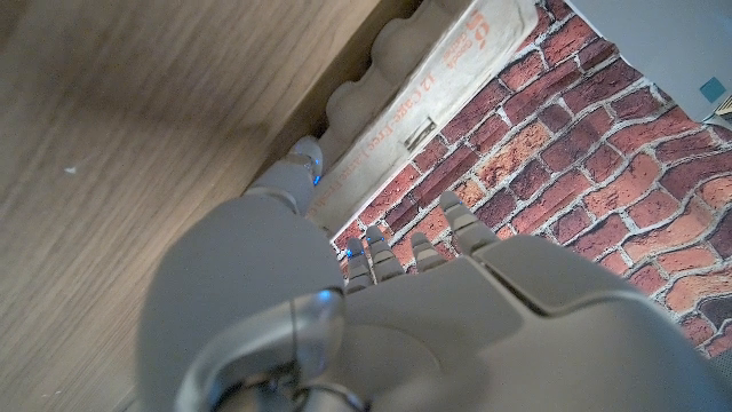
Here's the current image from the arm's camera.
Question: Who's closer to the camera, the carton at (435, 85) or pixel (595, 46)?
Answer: the carton at (435, 85)

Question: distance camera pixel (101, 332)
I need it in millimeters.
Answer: 189 millimeters

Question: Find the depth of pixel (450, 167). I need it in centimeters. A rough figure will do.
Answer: 65 centimeters

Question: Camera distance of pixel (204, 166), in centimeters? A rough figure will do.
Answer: 14 centimeters

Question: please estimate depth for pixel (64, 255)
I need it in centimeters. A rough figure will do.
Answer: 11 centimeters

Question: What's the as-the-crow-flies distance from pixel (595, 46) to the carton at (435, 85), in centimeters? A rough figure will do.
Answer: 68 centimeters

